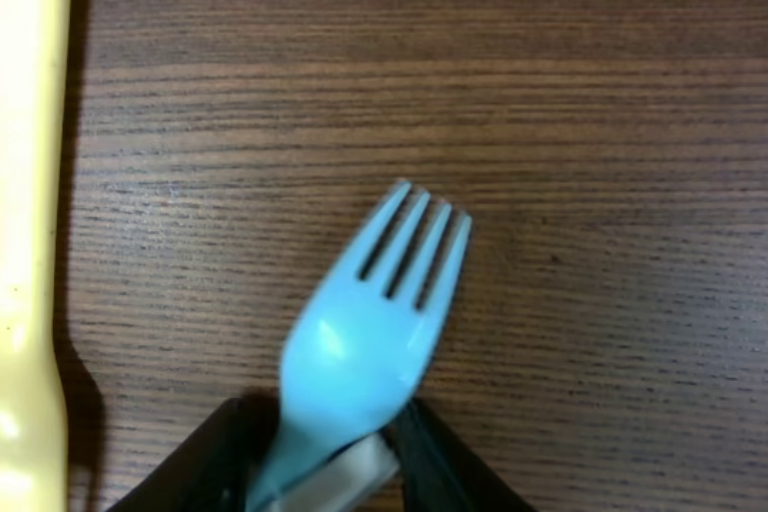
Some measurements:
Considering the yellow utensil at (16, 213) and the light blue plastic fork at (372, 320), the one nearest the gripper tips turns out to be the light blue plastic fork.
